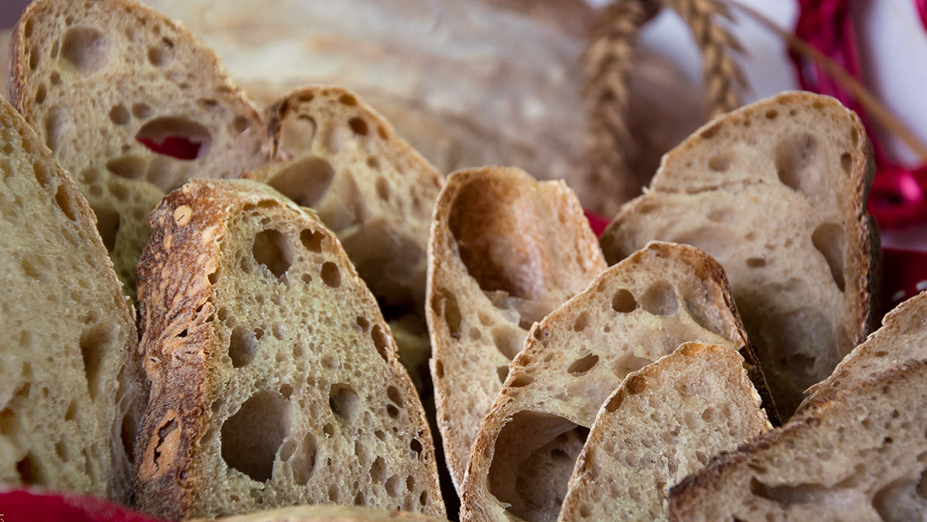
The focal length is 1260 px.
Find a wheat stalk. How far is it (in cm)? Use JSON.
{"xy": [611, 97], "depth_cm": 50.8}
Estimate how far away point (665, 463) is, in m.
0.256
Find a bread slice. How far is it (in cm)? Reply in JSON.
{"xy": [270, 367], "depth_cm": 26.6}
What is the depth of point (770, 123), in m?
0.317
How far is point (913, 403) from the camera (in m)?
0.236
